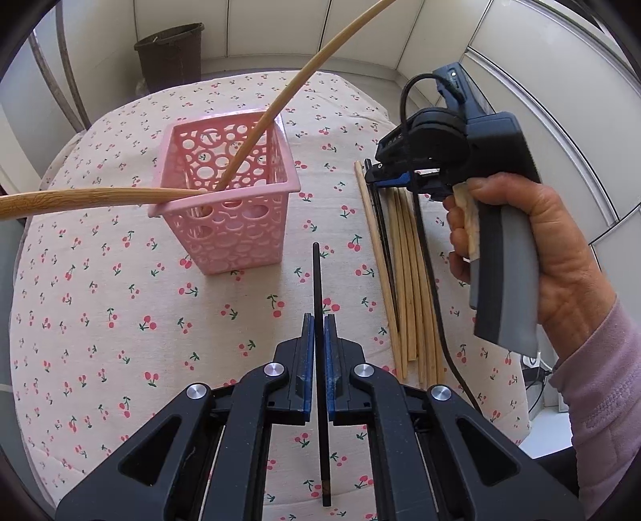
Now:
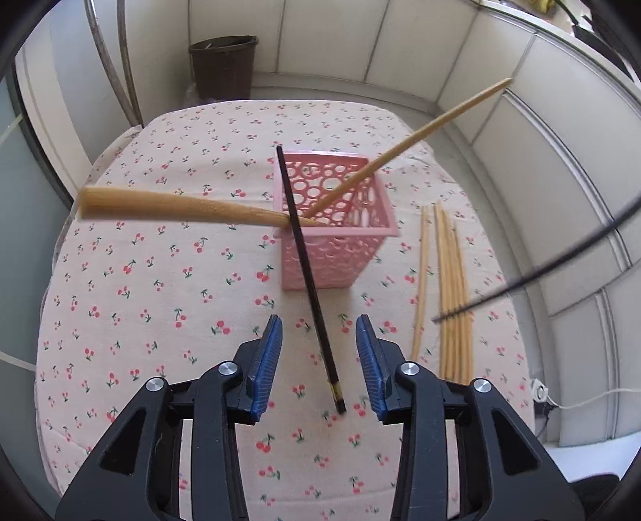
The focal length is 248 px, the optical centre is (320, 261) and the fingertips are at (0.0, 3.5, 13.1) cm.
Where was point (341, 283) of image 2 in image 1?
[266, 259]
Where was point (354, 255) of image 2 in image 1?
[261, 224]
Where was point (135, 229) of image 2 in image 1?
[73, 234]
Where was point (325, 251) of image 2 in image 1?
[222, 223]
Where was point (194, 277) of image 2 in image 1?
[123, 273]
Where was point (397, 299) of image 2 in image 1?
[339, 271]
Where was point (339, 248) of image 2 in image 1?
[237, 218]
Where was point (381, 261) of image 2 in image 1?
[317, 229]
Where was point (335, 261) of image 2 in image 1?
[243, 234]
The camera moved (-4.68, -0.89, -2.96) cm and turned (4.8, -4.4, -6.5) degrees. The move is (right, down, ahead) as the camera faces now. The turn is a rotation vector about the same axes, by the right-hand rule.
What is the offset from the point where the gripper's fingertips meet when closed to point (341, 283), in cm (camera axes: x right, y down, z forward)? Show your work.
Match in image 1: (266, 259)
Lens distortion: small
Corrected for the turn = (266, 259) rotated by (-4.8, 4.4, 6.5) degrees = (285, 275)
Parallax in x = 285 - 341 = -56 px
Pixels from centre = 285 - 320 = -35 px
Depth = (focal length * move right - pixels from centre * move ahead) / parallax = (248 * (-4.68) - (-35) * (-2.96)) / (-56) = (-1160.64 - 103.6) / (-56) = -1264.24 / (-56) = 22.6 cm
Right of the camera = (x - centre x) * depth / focal length = (341 - 320) * 22.6 / 248 = 1.9 cm
Down from the camera = (y - centre y) * depth / focal length = (283 - 261) * 22.6 / 248 = 2.0 cm
From the fingertips = (right, down, depth) - fingertips = (1.9, 2.0, 22.6) - (0.0, 3.5, 13.1) = (1.9, -1.5, 9.5) cm
Between the fingers? no
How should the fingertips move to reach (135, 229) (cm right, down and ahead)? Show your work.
Match in image 1: (73, 234)
Lens distortion: too large to triangulate
Depth ~ 22.5 cm
Right of the camera ~ -21.4 cm
Down from the camera ~ -3.7 cm
From the fingertips = (right, down, depth) - fingertips = (-21.4, -3.7, 22.5) - (0.0, 3.5, 13.1) = (-21.4, -7.2, 9.4) cm
Between the fingers? no
